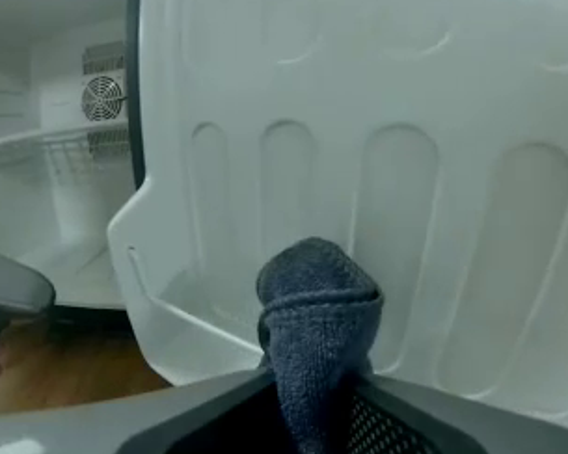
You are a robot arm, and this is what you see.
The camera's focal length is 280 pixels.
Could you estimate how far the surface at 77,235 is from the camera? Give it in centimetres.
About 50.8 cm.
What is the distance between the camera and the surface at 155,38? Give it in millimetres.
Looks like 161 mm.
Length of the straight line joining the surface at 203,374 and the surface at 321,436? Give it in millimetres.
I get 145 mm.
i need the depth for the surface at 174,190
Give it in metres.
I'd estimate 0.198 m.
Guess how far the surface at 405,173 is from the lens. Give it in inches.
Estimated at 4.7 in.
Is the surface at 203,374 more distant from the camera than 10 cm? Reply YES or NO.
YES
